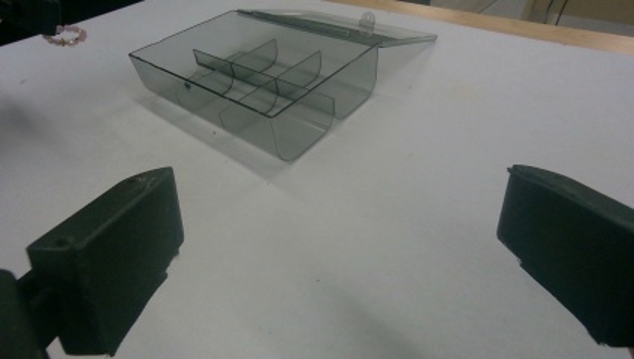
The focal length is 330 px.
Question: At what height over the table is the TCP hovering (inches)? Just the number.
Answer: 2.7

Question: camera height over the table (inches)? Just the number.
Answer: 6.1

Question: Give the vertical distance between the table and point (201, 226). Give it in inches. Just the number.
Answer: 0.0

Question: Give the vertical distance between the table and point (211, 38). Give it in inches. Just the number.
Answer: 1.1

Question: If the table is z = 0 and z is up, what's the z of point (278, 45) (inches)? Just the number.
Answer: 0.8

